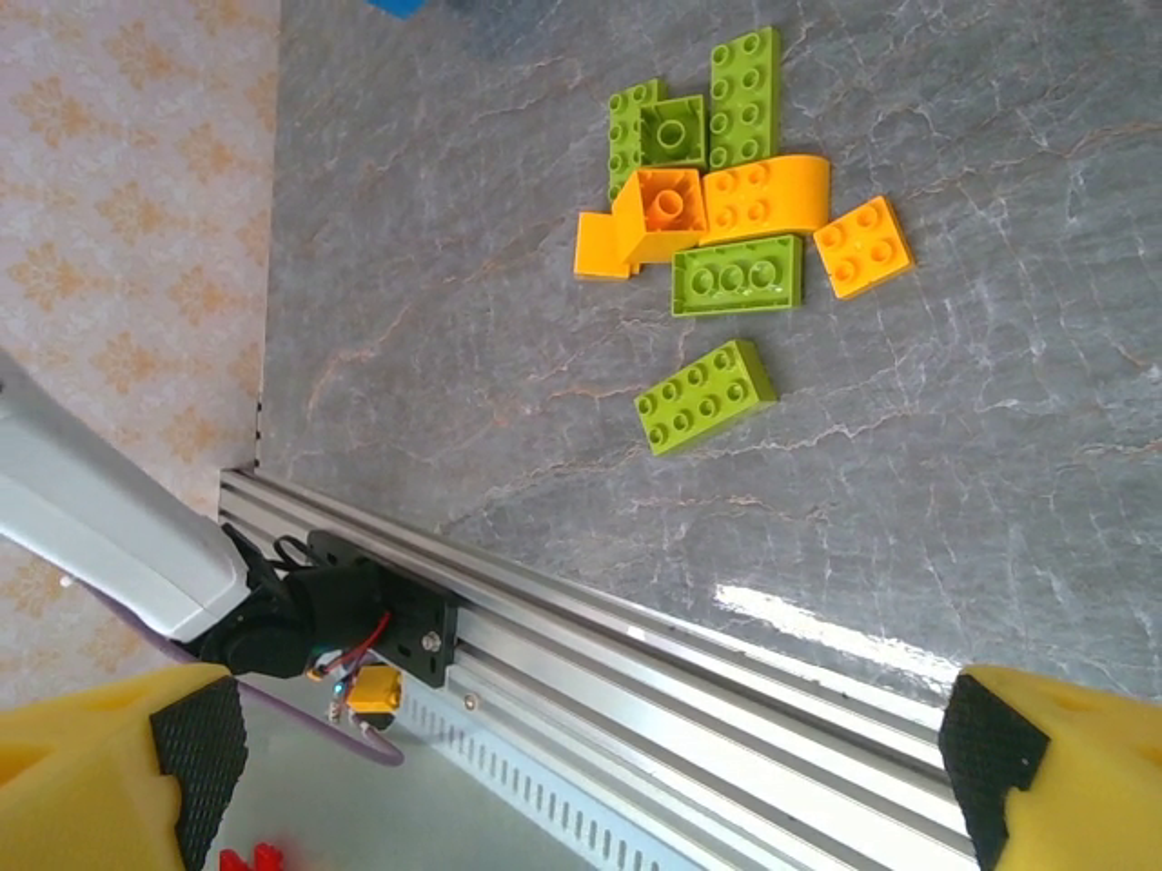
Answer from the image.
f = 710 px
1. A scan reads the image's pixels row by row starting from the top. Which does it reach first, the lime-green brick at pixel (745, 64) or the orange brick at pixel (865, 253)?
the lime-green brick
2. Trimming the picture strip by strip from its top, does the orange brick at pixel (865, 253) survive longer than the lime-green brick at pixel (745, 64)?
yes
